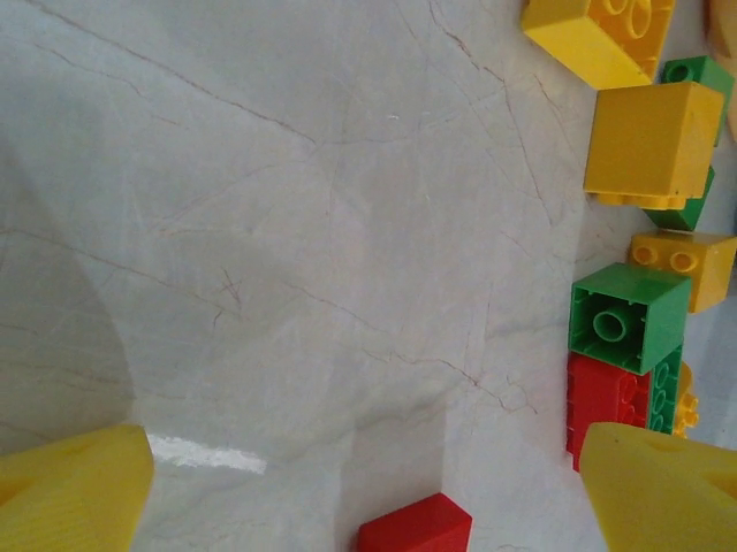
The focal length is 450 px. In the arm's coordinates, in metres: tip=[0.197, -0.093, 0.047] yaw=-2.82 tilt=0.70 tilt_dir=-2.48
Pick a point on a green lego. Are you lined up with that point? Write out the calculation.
Green lego: pixel (628, 307)
Where the gripper would land if lowered vertically: (288, 390)
Offset right in the image ≈ 0.141 m
Offset up in the image ≈ 0.000 m
Image right, in the arm's axes = (cos(yaw), sin(yaw)) = (cos(-2.82), sin(-2.82)) = (-0.949, -0.316)
Image up, in the arm's axes = (-sin(yaw), cos(yaw)) = (0.316, -0.949)
Move = offset right × image right + offset up × image up = 0.141 × (-0.949, -0.316) + 0.000 × (0.316, -0.949) = (-0.134, -0.045) m
Goal = tip + move = (0.197, -0.093) + (-0.134, -0.045) = (0.063, -0.138) m
Length of the move = √((-0.134)² + (-0.045)²) = 0.141 m
Lined up (within 0.02 m)? 0.141 ≥ 0.02, so no
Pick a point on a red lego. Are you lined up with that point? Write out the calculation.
Red lego: pixel (428, 526)
Where the gripper would land if lowered vertically: (288, 390)
Offset right in the image ≈ 0.043 m
Offset up in the image ≈ -0.060 m
Image right, in the arm's axes = (cos(yaw), sin(yaw)) = (cos(-2.82), sin(-2.82)) = (-0.949, -0.316)
Image up, in the arm's axes = (-sin(yaw), cos(yaw)) = (0.316, -0.949)
Move = offset right × image right + offset up × image up = 0.043 × (-0.949, -0.316) + (-0.060) × (0.316, -0.949) = (-0.060, 0.043) m
Goal = tip + move = (0.197, -0.093) + (-0.060, 0.043) = (0.137, -0.050) m
Length of the move = √((-0.060)² + 0.043²) = 0.074 m
Lined up (within 0.02 m)? 0.074 ≥ 0.02, so no
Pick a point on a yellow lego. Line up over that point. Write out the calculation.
Yellow lego: pixel (607, 40)
Where the gripper would land if lowered vertically: (288, 390)
Offset right in the image ≈ 0.091 m
Offset up in the image ≈ 0.091 m
Image right, in the arm's axes = (cos(yaw), sin(yaw)) = (cos(-2.82), sin(-2.82)) = (-0.949, -0.316)
Image up, in the arm's axes = (-sin(yaw), cos(yaw)) = (0.316, -0.949)
Move = offset right × image right + offset up × image up = 0.091 × (-0.949, -0.316) + 0.091 × (0.316, -0.949) = (-0.058, -0.115) m
Goal = tip + move = (0.197, -0.093) + (-0.058, -0.115) = (0.139, -0.208) m
Length of the move = √((-0.058)² + (-0.115)²) = 0.129 m
Lined up before moving (within 0.02 m)? 0.129 ≥ 0.02, so no
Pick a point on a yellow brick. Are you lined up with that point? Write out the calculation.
Yellow brick: pixel (703, 258)
Where the gripper would land if lowered vertically: (288, 390)
Offset right in the image ≈ 0.182 m
Offset up in the image ≈ 0.017 m
Image right, in the arm's axes = (cos(yaw), sin(yaw)) = (cos(-2.82), sin(-2.82)) = (-0.949, -0.316)
Image up, in the arm's axes = (-sin(yaw), cos(yaw)) = (0.316, -0.949)
Move = offset right × image right + offset up × image up = 0.182 × (-0.949, -0.316) + 0.017 × (0.316, -0.949) = (-0.167, -0.074) m
Goal = tip + move = (0.197, -0.093) + (-0.167, -0.074) = (0.030, -0.167) m
Length of the move = √((-0.167)² + (-0.074)²) = 0.183 m
Lined up (within 0.02 m)? 0.183 ≥ 0.02, so no
